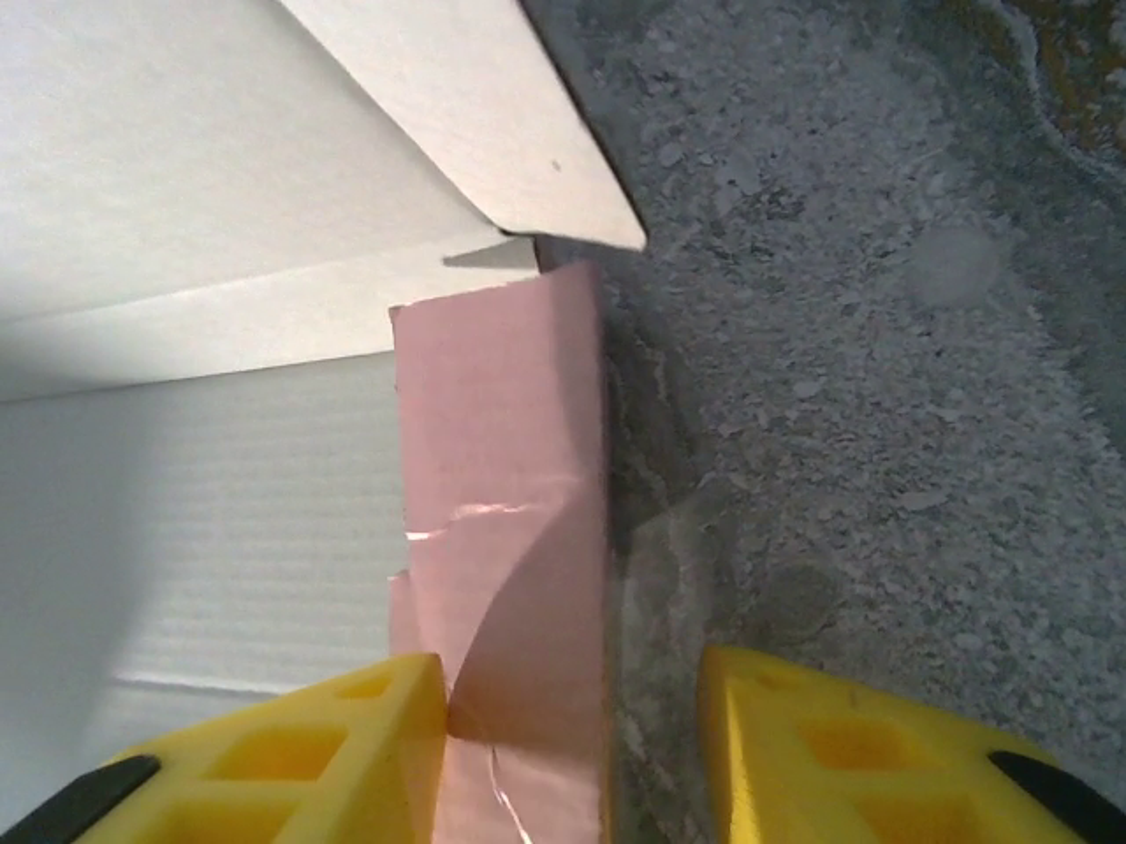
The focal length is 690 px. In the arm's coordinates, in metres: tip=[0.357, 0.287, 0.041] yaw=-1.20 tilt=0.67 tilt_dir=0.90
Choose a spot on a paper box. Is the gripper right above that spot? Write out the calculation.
Paper box: at (248, 176)
Where the gripper would land: (573, 682)
Offset right in the image ~ -0.025 m
Offset up in the image ~ 0.062 m
Image right, in the arm's axes = (cos(yaw), sin(yaw)) = (cos(-1.20), sin(-1.20)) = (0.362, -0.932)
Image up, in the arm's axes = (-sin(yaw), cos(yaw)) = (0.932, 0.362)
Move = offset right * image right + offset up * image up = -0.025 * (0.362, -0.932) + 0.062 * (0.932, 0.362) = (0.049, 0.046) m
New position = tip + move = (0.357, 0.287) + (0.049, 0.046) = (0.406, 0.333) m
Length of the move = sqrt(0.049**2 + 0.046**2) = 0.067 m
Lined up (within 0.02 m)? 0.067 >= 0.02, so no
